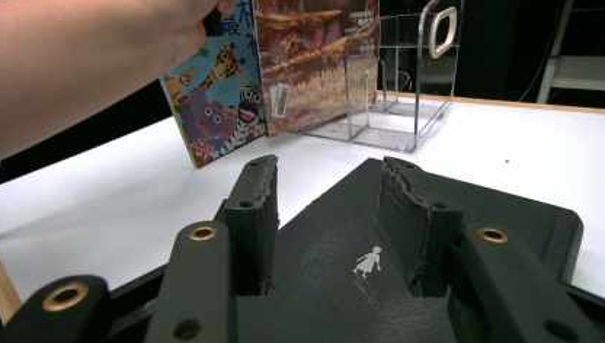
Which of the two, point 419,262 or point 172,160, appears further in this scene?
point 172,160

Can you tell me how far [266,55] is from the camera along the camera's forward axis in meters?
0.351

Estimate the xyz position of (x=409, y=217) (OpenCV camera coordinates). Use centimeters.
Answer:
(2.8, 1.2, 8.3)

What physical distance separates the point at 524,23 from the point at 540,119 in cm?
132.8

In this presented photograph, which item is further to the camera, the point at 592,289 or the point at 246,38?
the point at 246,38

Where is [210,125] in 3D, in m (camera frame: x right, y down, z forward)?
(-0.113, -0.056, 0.389)

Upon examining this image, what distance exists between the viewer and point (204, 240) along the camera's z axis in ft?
0.223

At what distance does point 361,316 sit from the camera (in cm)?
14.6

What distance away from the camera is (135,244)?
0.282 metres

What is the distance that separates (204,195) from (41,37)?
18.7 centimetres

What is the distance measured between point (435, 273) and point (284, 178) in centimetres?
27.3

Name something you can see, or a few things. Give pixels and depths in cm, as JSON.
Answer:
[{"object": "cover", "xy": [506, 208], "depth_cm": 19.8}]

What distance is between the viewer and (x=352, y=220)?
7.91 inches

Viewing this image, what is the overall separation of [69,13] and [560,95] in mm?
2069

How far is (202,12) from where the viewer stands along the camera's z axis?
27.1 centimetres

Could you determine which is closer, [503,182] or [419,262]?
[419,262]

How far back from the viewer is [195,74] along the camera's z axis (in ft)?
1.188

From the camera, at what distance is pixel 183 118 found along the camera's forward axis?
1.195 ft
